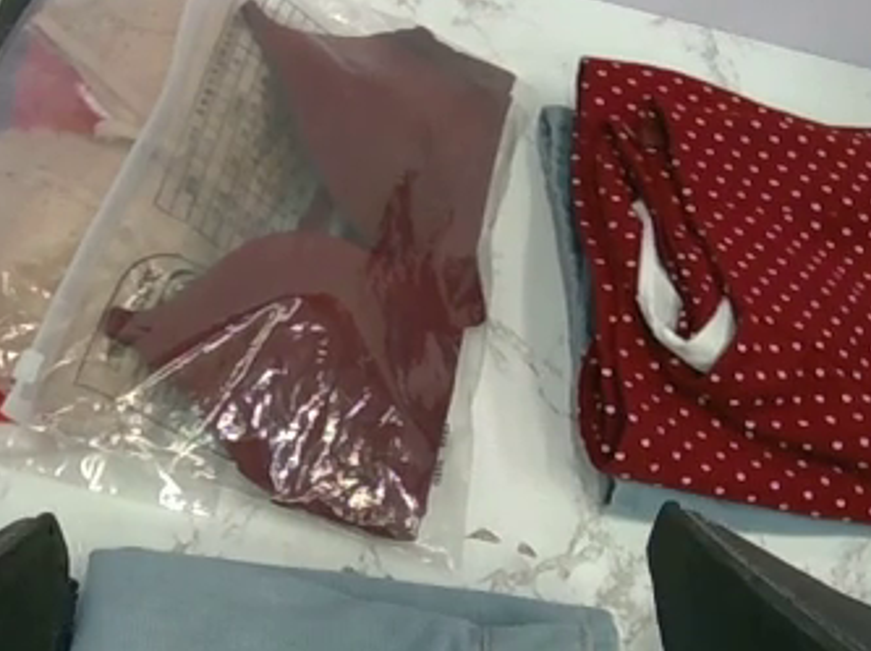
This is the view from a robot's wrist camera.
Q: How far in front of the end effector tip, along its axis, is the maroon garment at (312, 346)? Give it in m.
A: 0.216 m
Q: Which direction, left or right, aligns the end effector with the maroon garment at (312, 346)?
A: left
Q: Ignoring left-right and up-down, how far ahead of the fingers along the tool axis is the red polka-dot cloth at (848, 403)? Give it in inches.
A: 8.4 in
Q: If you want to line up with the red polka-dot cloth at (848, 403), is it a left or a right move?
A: right
